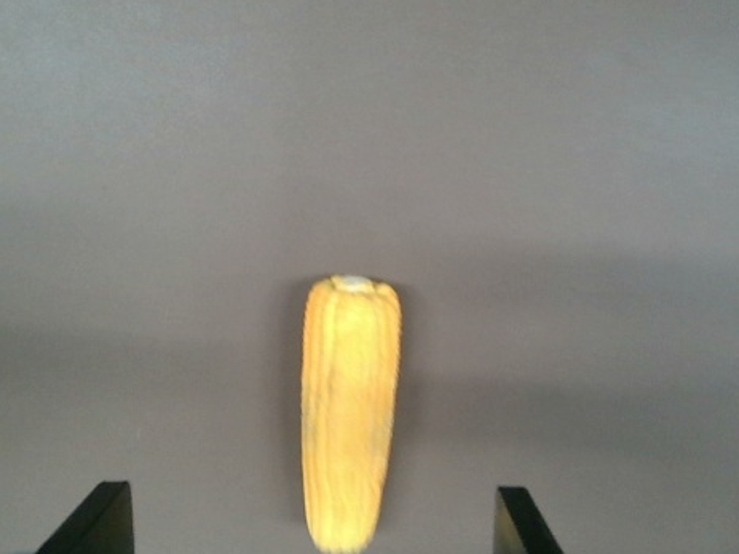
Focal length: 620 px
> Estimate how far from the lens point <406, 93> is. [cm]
32.8 cm
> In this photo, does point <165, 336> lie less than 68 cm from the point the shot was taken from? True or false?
true
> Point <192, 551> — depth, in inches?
15.0 in
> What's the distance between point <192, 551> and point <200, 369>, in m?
0.120 m
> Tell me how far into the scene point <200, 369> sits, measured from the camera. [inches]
14.1 in
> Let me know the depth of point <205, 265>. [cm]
34.6 cm
